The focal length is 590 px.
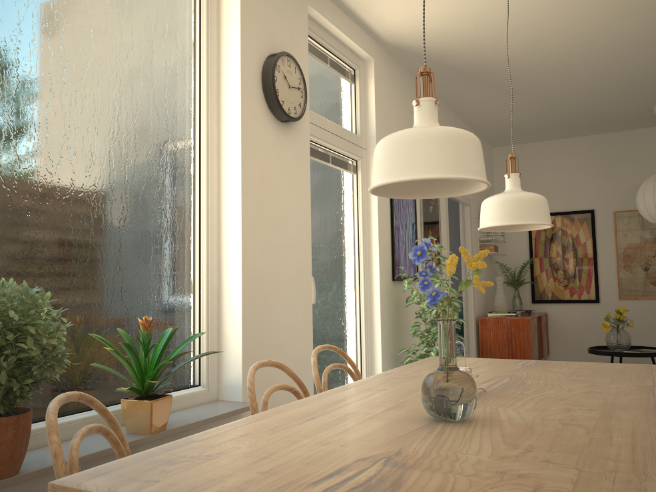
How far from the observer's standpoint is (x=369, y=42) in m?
4.31

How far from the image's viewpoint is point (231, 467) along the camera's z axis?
0.94 meters

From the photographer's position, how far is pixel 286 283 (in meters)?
3.14

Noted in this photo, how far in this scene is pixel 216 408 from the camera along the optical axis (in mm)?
2597

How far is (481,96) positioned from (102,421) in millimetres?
4729

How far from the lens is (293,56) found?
333cm

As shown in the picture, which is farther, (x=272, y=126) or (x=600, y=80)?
(x=600, y=80)

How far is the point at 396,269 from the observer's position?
177 inches

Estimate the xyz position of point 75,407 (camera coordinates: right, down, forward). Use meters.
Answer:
(-0.92, 0.59, 2.15)

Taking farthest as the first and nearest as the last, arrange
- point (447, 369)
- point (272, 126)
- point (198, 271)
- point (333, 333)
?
point (333, 333) → point (272, 126) → point (198, 271) → point (447, 369)

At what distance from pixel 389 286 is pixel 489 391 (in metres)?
2.82

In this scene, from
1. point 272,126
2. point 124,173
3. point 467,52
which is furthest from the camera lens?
point 467,52

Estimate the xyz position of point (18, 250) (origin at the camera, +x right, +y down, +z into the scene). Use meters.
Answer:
(-1.04, 0.02, 1.99)

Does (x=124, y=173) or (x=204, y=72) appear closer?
(x=124, y=173)

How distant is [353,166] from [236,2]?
1602 mm

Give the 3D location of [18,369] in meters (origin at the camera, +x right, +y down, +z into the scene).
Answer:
(-0.88, 0.35, 1.68)

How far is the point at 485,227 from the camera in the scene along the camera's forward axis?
184cm

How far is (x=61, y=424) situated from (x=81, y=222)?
0.73 m

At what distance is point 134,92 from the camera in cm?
248

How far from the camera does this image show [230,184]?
9.38ft

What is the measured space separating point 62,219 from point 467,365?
5.13 ft

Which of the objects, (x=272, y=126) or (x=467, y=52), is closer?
(x=272, y=126)

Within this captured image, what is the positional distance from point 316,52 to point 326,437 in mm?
3161
